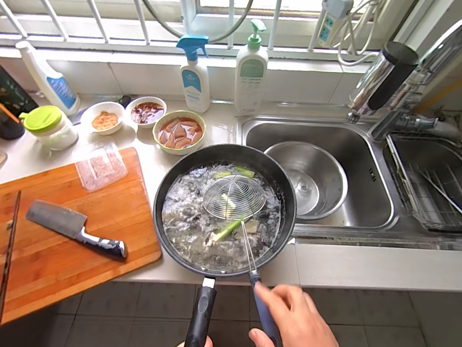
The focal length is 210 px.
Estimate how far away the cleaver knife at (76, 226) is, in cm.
49.8
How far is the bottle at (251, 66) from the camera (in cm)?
63.1
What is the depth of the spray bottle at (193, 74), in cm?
64.4
